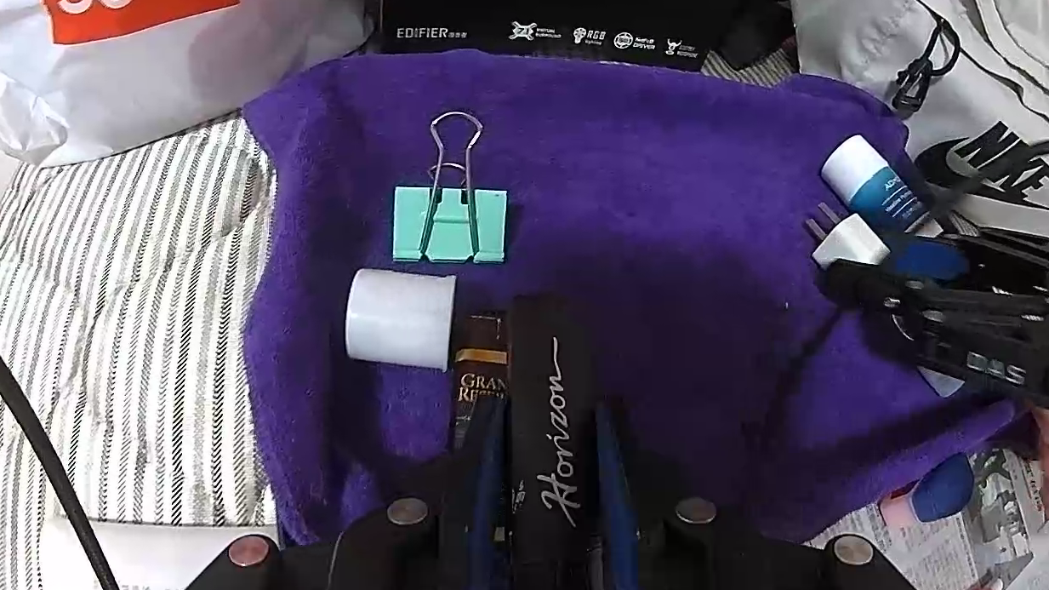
Seen from the camera, the white cap lies at a depth of 15 cm.
In this image, the depth of the mint binder clip is roughly 19 cm.
Edge to edge, the white cap spans 3 cm.
